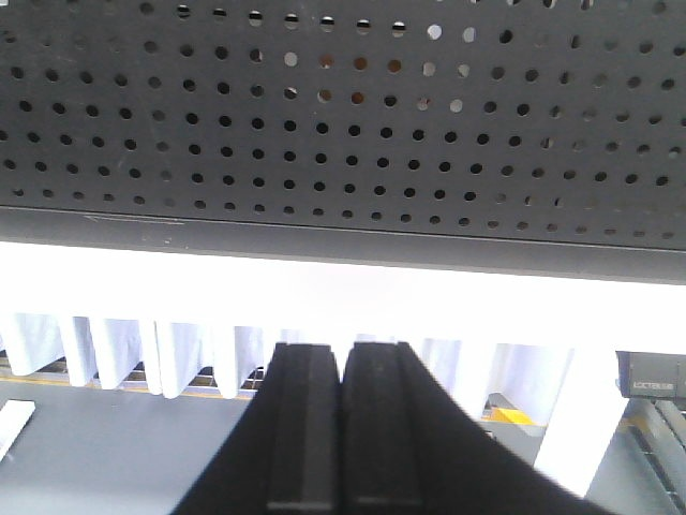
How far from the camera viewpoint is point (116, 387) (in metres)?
1.29

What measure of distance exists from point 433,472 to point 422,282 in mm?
234

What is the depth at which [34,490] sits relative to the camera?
1080 millimetres

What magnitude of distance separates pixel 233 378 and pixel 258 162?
1088 millimetres

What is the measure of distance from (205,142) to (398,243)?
0.385 ft

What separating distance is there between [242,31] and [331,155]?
0.07 m

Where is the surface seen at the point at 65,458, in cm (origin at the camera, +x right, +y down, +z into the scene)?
(-59.4, 46.9, 114.9)

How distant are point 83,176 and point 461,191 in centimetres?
20.0

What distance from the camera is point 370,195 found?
11.19 inches

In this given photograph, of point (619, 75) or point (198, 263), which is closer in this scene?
point (619, 75)

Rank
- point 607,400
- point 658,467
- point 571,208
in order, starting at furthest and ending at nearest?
point 658,467 → point 607,400 → point 571,208

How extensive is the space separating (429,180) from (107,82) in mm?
166

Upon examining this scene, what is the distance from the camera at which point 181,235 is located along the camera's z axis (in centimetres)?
29.8

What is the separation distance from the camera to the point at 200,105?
26.1cm

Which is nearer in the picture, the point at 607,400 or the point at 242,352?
the point at 607,400

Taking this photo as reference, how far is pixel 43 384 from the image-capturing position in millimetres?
1321

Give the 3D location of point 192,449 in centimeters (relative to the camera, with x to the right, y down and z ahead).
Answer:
(-33.4, 46.5, 119.0)

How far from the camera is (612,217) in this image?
11.31 inches

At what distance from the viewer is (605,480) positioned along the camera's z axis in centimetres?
119.2

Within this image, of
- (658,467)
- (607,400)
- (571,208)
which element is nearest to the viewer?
(571,208)

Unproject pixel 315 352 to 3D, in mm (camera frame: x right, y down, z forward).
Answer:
(-5, 23, 108)

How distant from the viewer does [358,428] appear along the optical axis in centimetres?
8.2

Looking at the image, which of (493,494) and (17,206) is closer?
(493,494)
